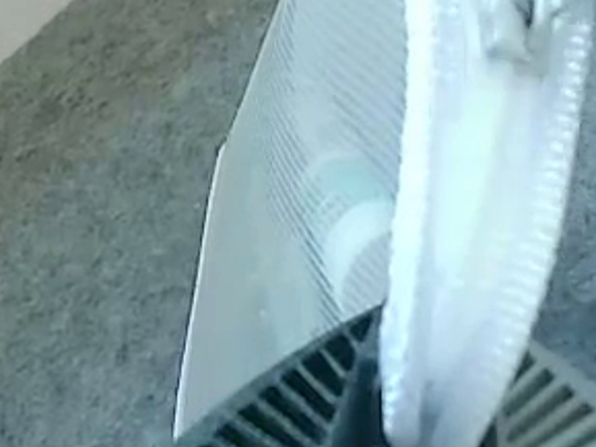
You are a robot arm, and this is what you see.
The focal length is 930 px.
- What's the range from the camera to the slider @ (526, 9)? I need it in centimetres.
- 10.7 centimetres.
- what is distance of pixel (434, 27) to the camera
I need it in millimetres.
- 107 millimetres.
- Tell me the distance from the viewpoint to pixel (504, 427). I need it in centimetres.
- 10.2 centimetres.
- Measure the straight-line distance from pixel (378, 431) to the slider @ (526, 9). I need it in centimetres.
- 5.5 centimetres.
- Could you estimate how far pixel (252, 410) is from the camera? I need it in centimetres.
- 10.8 centimetres.
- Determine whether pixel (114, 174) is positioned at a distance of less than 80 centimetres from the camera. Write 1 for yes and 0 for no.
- 1
